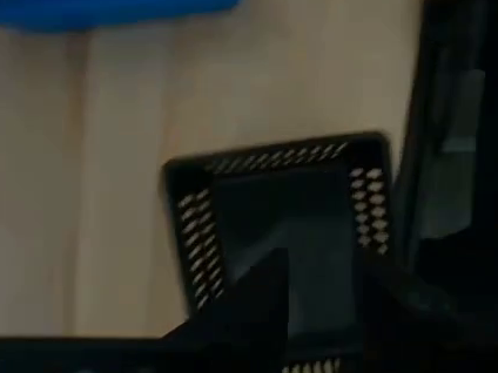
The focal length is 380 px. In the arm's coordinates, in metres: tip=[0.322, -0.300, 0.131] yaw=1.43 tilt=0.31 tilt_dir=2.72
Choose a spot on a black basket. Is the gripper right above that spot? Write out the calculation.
Black basket: pixel (294, 195)
Spot straight below the gripper: (288, 218)
Gap right in the image ≈ 0.004 m
Gap up in the image ≈ 0.015 m
Image right, in the arm's axes = (cos(yaw), sin(yaw)) = (cos(1.43), sin(1.43)) = (0.140, 0.990)
Image up, in the arm's axes = (-sin(yaw), cos(yaw)) = (-0.990, 0.140)
Move = gap right · image right + gap up · image up = 0.004 · (0.140, 0.990) + 0.015 · (-0.990, 0.140) = (-0.014, 0.006) m
New position = tip + move = (0.322, -0.300) + (-0.014, 0.006) = (0.308, -0.294) m
Distance to move = √((-0.014)² + 0.006²) = 0.015 m
Lined up (within 0.02 m)? 0.015 < 0.02, so yes
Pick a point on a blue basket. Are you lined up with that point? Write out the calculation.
Blue basket: pixel (35, 7)
Spot straight below the gripper: (288, 218)
Gap right in the image ≈ -0.120 m
Gap up in the image ≈ 0.104 m
Image right, in the arm's axes = (cos(yaw), sin(yaw)) = (cos(1.43), sin(1.43)) = (0.140, 0.990)
Image up, in the arm's axes = (-sin(yaw), cos(yaw)) = (-0.990, 0.140)
Move = gap right · image right + gap up · image up = -0.120 · (0.140, 0.990) + 0.104 · (-0.990, 0.140) = (-0.120, -0.104) m
New position = tip + move = (0.322, -0.300) + (-0.120, -0.104) = (0.202, -0.404) m
Distance to move = √((-0.120)² + (-0.104)²) = 0.159 m
Lined up (within 0.02 m)? 0.159 ≥ 0.02, so no
